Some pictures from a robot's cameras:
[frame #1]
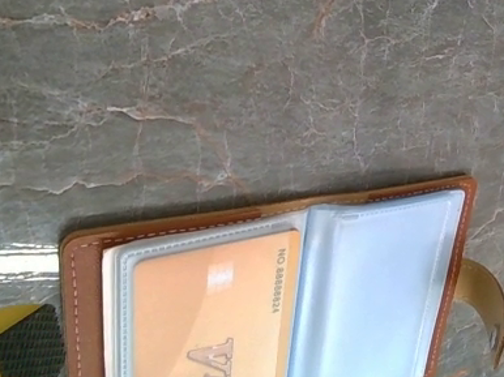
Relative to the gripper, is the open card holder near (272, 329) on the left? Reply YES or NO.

YES.

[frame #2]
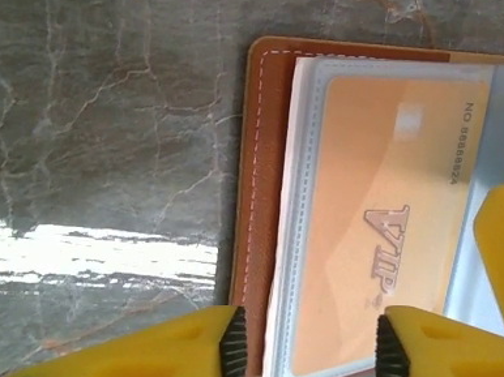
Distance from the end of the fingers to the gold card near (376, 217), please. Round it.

2 in.

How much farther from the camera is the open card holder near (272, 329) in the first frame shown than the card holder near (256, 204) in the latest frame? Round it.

2 in.

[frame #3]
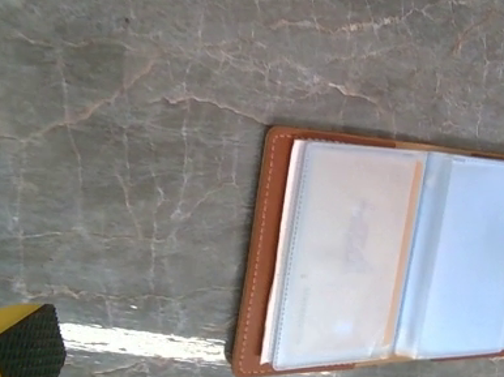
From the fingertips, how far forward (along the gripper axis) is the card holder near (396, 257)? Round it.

4 in.

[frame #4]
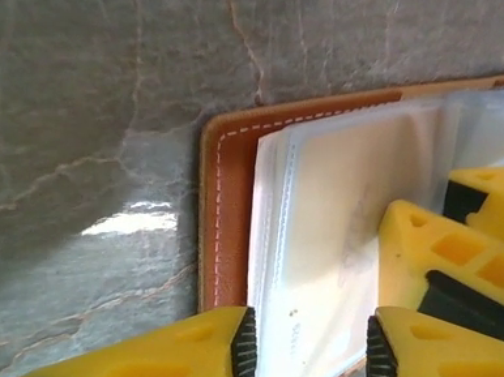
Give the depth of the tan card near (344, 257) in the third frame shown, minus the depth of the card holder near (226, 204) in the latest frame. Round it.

4 in.

